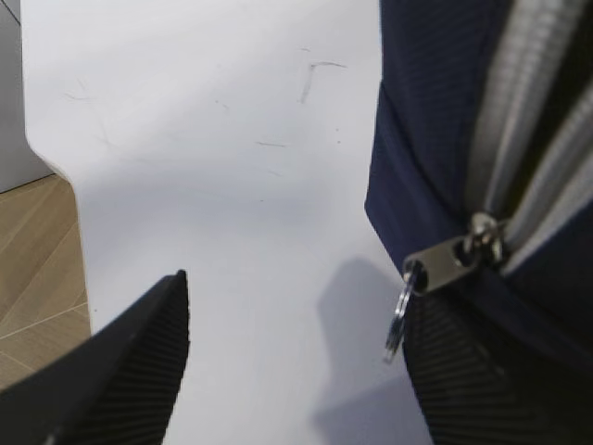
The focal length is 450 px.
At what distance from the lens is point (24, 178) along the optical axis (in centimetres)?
124.7

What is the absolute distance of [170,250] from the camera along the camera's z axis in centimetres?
21.2

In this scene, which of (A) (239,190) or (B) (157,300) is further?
(A) (239,190)

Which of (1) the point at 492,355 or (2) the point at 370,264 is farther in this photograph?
(2) the point at 370,264

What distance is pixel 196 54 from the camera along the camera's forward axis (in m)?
0.29

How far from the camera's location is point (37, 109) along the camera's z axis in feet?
0.92

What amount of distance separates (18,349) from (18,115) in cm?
53.9

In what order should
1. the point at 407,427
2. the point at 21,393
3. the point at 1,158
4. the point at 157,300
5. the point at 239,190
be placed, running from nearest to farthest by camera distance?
the point at 21,393, the point at 157,300, the point at 407,427, the point at 239,190, the point at 1,158

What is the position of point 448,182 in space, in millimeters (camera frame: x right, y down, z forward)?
(30, -5, 90)

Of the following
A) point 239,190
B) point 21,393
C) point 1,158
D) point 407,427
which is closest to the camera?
point 21,393

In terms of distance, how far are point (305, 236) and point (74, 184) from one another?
0.424 feet

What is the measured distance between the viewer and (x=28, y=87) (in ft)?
0.96

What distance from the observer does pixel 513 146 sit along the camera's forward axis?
0.231 ft

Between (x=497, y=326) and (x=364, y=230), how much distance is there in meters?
0.12

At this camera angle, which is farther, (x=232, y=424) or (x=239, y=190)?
(x=239, y=190)

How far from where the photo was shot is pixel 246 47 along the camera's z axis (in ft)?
0.93

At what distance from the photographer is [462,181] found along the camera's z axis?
86 mm

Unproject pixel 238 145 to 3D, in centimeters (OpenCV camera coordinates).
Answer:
(-3.2, -3.2, 24.1)

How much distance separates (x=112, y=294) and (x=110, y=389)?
142 mm

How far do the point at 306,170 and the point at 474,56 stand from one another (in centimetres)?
15.8

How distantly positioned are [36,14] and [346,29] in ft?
0.77

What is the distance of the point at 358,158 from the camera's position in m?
0.23

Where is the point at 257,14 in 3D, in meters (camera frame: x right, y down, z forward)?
(-0.027, -0.125, 0.300)
